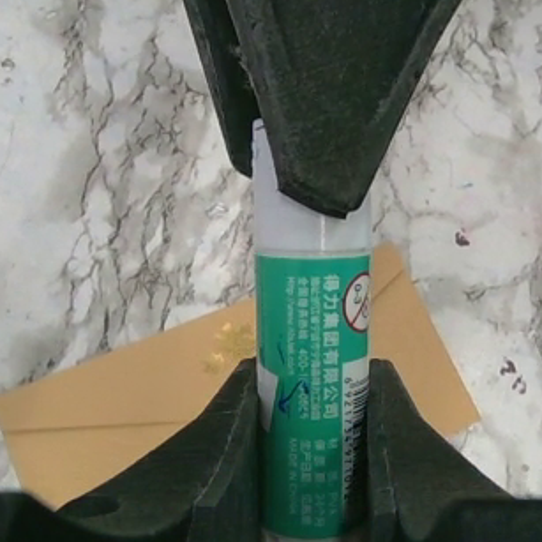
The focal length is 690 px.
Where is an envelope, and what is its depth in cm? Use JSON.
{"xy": [76, 426], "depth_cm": 32.9}
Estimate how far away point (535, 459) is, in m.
0.373
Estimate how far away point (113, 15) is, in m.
0.413
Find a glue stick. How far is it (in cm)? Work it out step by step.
Position in the image: (313, 255)
Opposite edges: (259, 362), (368, 360)
Apparent size = √((368 − 259)² + (362 − 360)²) = 109 px
Real size ≈ 1.8 cm
Depth = focal length × real size / apparent size = 690 × 1.8 / 109 = 11.4 cm
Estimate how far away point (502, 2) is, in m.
0.480
